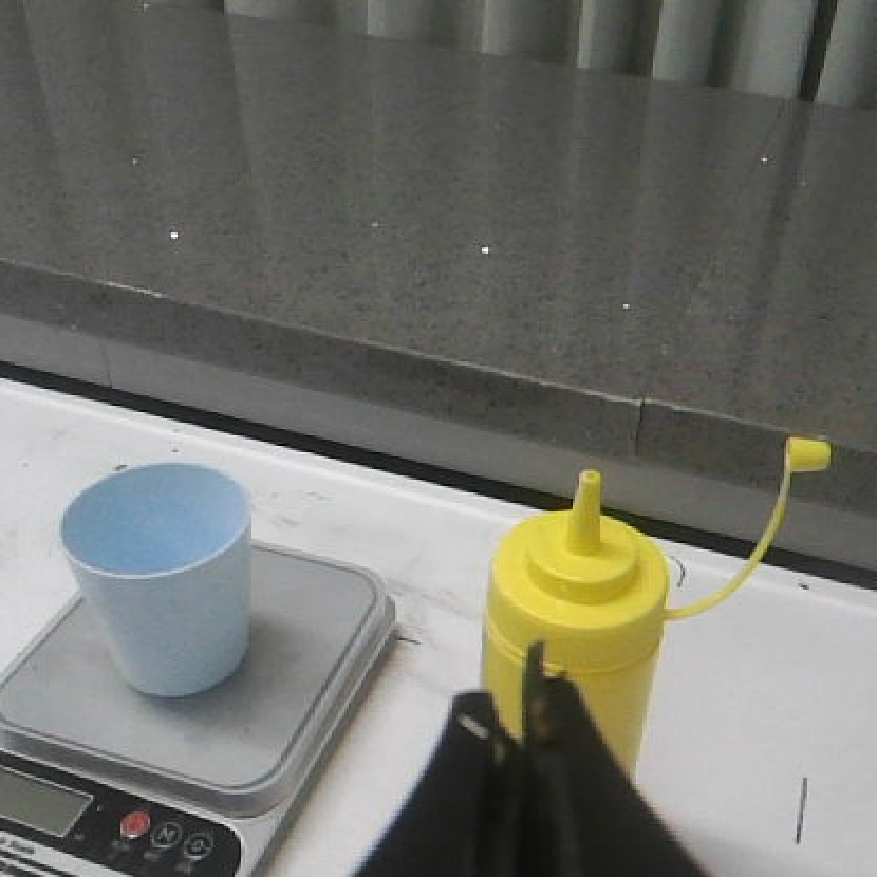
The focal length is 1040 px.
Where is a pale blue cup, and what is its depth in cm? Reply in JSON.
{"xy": [155, 533], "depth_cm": 45.1}
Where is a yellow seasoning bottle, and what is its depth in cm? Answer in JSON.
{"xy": [577, 580], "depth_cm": 34.0}
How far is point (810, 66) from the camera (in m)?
1.05
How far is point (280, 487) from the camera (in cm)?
64.8
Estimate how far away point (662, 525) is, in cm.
62.8
